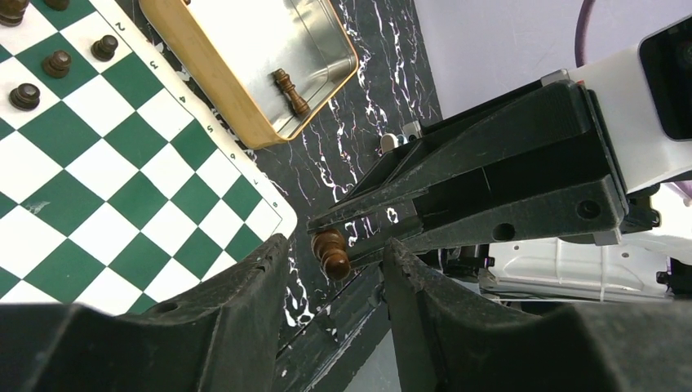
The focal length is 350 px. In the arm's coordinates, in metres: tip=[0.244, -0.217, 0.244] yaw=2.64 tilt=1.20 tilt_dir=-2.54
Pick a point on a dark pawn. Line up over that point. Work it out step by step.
Dark pawn: at (24, 95)
Going straight down, the gripper lands at: (329, 241)
Offset right in the image ≈ -0.080 m
Offset up in the image ≈ 0.093 m
Image right, in the arm's axes = (cos(yaw), sin(yaw)) = (cos(2.64), sin(2.64)) = (-0.877, 0.481)
Image up, in the arm's axes = (-sin(yaw), cos(yaw)) = (-0.481, -0.877)
Move = offset right · image right + offset up · image up = -0.080 · (-0.877, 0.481) + 0.093 · (-0.481, -0.877) = (0.025, -0.120) m
New position = tip + move = (0.244, -0.217) + (0.025, -0.120) = (0.269, -0.337) m
Length of the move = √(0.025² + (-0.120)²) = 0.123 m
Lined up before moving (within 0.02 m)? 0.123 ≥ 0.02, so no
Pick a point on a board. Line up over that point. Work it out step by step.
Board: at (140, 203)
Going straight down, the gripper lands at: (329, 241)
Offset right in the image ≈ 0.003 m
Offset up in the image ≈ 0.028 m
Image right, in the arm's axes = (cos(yaw), sin(yaw)) = (cos(2.64), sin(2.64)) = (-0.877, 0.481)
Image up, in the arm's axes = (-sin(yaw), cos(yaw)) = (-0.481, -0.877)
Move = offset right · image right + offset up · image up = 0.003 · (-0.877, 0.481) + 0.028 · (-0.481, -0.877) = (-0.016, -0.023) m
New position = tip + move = (0.244, -0.217) + (-0.016, -0.023) = (0.228, -0.240) m
Length of the move = √((-0.016)² + (-0.023)²) = 0.028 m
Lined up before moving (within 0.02 m)? 0.028 ≥ 0.02, so no
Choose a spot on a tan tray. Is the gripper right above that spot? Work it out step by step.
Tan tray: at (234, 40)
Going straight down, the gripper lands at: (329, 241)
Offset right in the image ≈ 0.085 m (as if seen from straight overhead; perspective puts the point's pixel left of the landing spot)
Offset up in the image ≈ 0.212 m
Image right, in the arm's axes = (cos(yaw), sin(yaw)) = (cos(2.64), sin(2.64)) = (-0.877, 0.481)
Image up, in the arm's axes = (-sin(yaw), cos(yaw)) = (-0.481, -0.877)
Move = offset right · image right + offset up · image up = 0.085 · (-0.877, 0.481) + 0.212 · (-0.481, -0.877) = (-0.177, -0.145) m
New position = tip + move = (0.244, -0.217) + (-0.177, -0.145) = (0.067, -0.362) m
Length of the move = √((-0.177)² + (-0.145)²) = 0.229 m
Lined up (within 0.02 m)? 0.229 ≥ 0.02, so no
